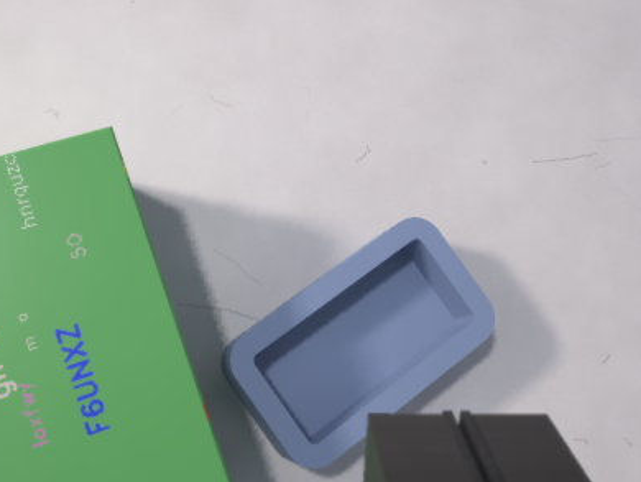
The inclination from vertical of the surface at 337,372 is 90 degrees.
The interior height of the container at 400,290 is 0.7 inches.
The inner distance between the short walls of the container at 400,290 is 2.9 inches.
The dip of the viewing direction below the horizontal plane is 72 degrees.
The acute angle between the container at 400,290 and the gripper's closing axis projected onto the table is 36 degrees.
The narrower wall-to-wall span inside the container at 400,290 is 1.4 inches.
